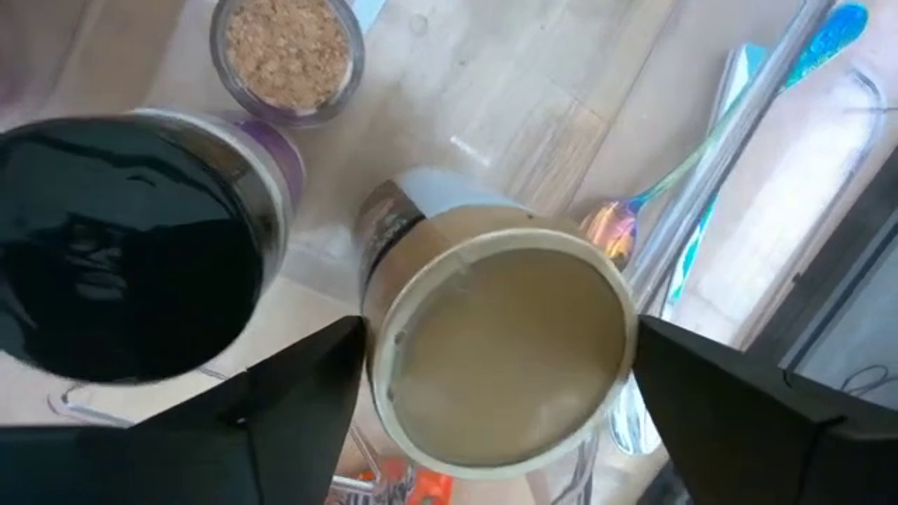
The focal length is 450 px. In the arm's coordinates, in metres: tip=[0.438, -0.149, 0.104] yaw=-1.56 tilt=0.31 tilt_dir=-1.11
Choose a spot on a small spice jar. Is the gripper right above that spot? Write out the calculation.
Small spice jar: pixel (291, 117)
Spot straight below the gripper: (494, 332)
Gap right in the image ≈ -0.044 m
Gap up in the image ≈ 0.051 m
Image right, in the arm's axes = (cos(yaw), sin(yaw)) = (cos(-1.56), sin(-1.56)) = (0.011, -1.000)
Image up, in the arm's axes = (-sin(yaw), cos(yaw)) = (1.000, 0.011)
Move = gap right * image right + gap up * image up = -0.044 * (0.011, -1.000) + 0.051 * (1.000, 0.011) = (0.051, 0.045) m
New position = tip + move = (0.438, -0.149) + (0.051, 0.045) = (0.489, -0.104) m
Distance to move = sqrt(0.051^2 + 0.045^2) = 0.068 m
Lined up (within 0.02 m)? 0.068 >= 0.02, so no
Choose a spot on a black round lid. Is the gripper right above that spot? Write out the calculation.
Black round lid: pixel (132, 258)
Spot straight below the gripper: (494, 332)
Gap right in the image ≈ -0.067 m
Gap up in the image ≈ 0.027 m
Image right, in the arm's axes = (cos(yaw), sin(yaw)) = (cos(-1.56), sin(-1.56)) = (0.011, -1.000)
Image up, in the arm's axes = (-sin(yaw), cos(yaw)) = (1.000, 0.011)
Move = gap right * image right + gap up * image up = -0.067 * (0.011, -1.000) + 0.027 * (1.000, 0.011) = (0.026, 0.067) m
New position = tip + move = (0.438, -0.149) + (0.026, 0.067) = (0.464, -0.082) m
Distance to move = sqrt(0.026^2 + 0.067^2) = 0.072 m
Lined up (within 0.02 m)? 0.072 >= 0.02, so no
